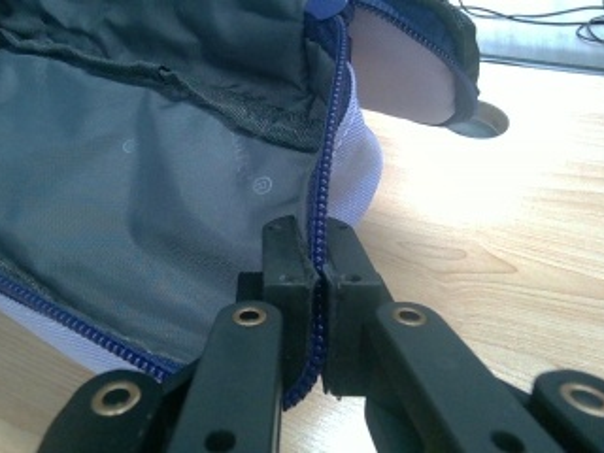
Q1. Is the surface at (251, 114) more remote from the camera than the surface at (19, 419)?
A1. no

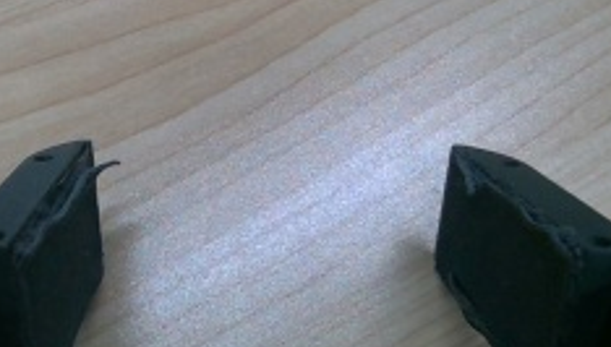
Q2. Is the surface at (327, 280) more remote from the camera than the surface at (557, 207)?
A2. yes

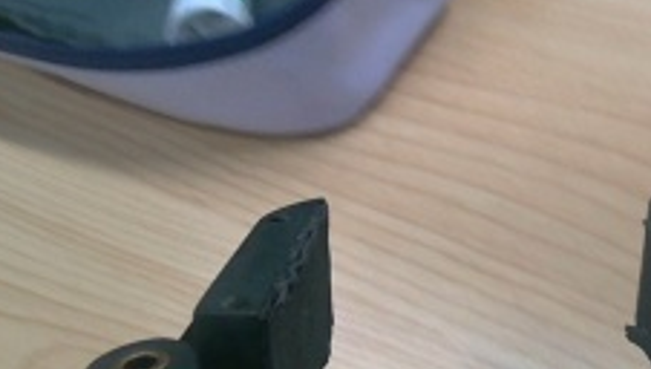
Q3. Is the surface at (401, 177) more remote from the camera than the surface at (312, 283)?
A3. yes

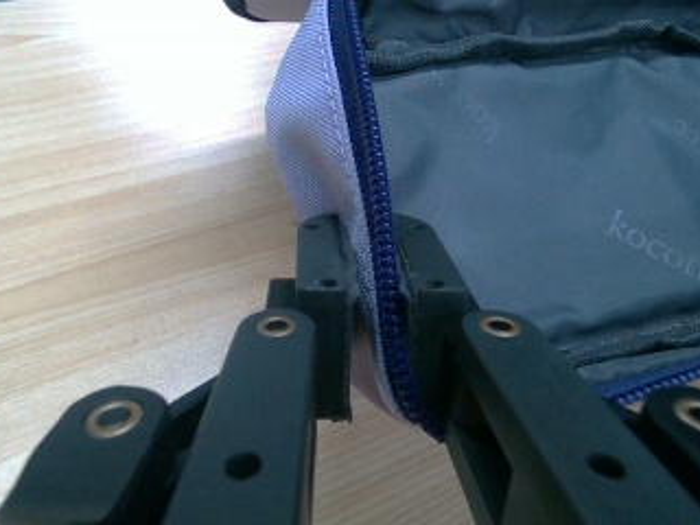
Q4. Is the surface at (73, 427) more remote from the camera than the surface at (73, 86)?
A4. no

